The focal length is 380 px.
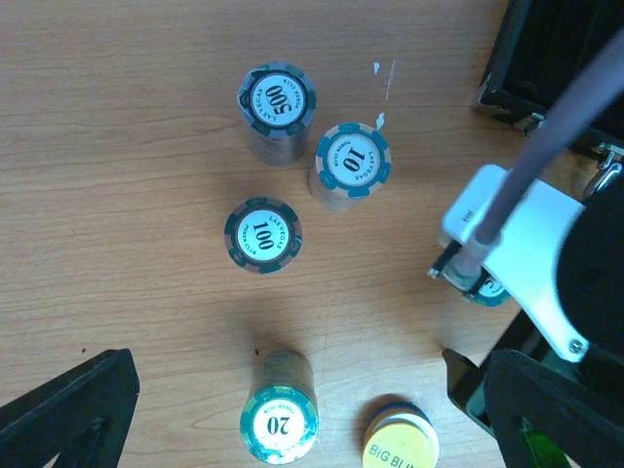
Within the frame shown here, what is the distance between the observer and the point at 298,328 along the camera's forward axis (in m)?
0.26

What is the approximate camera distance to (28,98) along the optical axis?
0.25 metres

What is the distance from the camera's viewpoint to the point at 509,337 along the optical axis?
181mm

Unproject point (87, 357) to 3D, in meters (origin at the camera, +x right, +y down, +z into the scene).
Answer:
(-0.147, 0.081, 0.251)

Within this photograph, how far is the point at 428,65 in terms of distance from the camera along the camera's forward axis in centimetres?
27.4

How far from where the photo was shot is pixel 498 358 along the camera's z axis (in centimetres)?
8.9

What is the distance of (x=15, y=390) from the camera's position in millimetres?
247

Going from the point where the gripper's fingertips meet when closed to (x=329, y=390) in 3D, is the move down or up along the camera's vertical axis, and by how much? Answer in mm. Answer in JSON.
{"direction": "down", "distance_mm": 72}

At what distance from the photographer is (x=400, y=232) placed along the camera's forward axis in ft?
0.88

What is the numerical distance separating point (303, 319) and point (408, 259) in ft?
0.28

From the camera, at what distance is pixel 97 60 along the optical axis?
257 millimetres

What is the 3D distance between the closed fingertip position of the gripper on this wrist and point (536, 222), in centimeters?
10.8

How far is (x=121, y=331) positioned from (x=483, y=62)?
0.32 m

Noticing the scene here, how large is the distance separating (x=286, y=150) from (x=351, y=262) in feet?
0.30

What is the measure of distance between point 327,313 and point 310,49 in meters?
0.19

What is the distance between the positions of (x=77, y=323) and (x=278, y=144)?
0.18 meters

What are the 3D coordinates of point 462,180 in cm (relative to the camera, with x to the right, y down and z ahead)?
(11.1, -4.0, 27.3)

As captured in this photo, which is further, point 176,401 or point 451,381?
point 176,401

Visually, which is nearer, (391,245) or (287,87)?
(287,87)

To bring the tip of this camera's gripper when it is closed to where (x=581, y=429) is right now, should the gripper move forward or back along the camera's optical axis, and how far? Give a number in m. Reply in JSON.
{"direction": "back", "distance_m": 0.033}

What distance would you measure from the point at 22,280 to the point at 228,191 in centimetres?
14.8

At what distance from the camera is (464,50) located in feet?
0.91

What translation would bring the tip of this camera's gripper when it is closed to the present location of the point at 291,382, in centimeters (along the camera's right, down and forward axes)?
(-1.0, 4.4, 10.7)

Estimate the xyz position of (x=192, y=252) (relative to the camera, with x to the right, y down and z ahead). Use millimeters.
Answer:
(-78, 11, 258)

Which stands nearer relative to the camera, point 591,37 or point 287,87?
point 287,87
